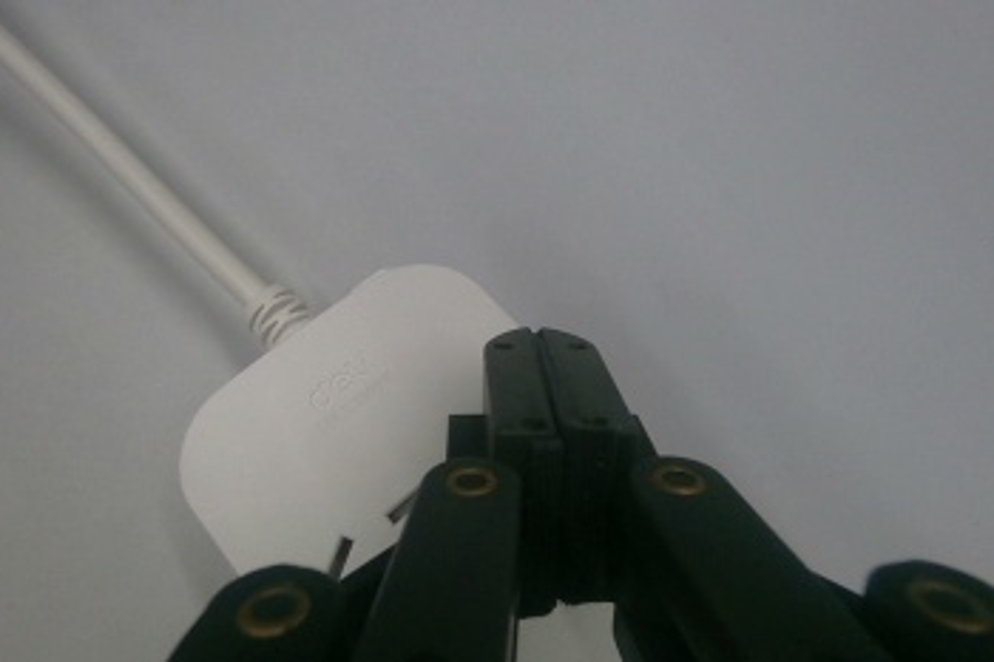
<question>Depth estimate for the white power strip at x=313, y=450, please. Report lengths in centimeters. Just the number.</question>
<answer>11.1</answer>
